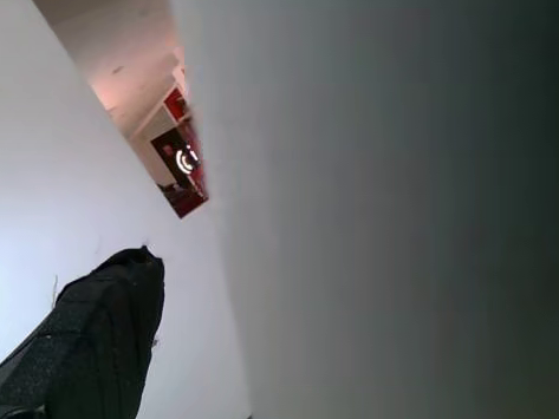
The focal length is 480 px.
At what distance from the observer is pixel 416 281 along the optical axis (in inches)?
1.67

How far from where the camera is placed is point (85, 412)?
66mm

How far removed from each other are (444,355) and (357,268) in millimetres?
12

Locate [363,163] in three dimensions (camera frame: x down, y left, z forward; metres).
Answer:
(-0.004, -0.007, 0.040)

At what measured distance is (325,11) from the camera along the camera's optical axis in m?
0.039

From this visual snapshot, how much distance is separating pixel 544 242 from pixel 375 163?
1.6 cm

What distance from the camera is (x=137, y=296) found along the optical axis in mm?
84

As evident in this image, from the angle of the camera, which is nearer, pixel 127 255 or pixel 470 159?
pixel 470 159

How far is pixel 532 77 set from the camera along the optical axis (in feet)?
0.118

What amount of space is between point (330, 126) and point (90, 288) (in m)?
0.059

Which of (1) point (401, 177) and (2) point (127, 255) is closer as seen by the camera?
(1) point (401, 177)

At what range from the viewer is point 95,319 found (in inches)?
2.86

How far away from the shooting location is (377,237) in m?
0.042

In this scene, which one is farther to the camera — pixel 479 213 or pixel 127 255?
pixel 127 255

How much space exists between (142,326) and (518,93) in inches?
2.78

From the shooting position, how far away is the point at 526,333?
0.144ft

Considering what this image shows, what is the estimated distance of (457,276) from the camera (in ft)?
0.136

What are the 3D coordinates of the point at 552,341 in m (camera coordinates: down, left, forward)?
(0.013, -0.026, 0.045)

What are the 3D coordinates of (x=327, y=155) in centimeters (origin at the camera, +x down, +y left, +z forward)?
(-0.5, -0.4, 4.1)

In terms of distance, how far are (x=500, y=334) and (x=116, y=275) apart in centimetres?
6.5
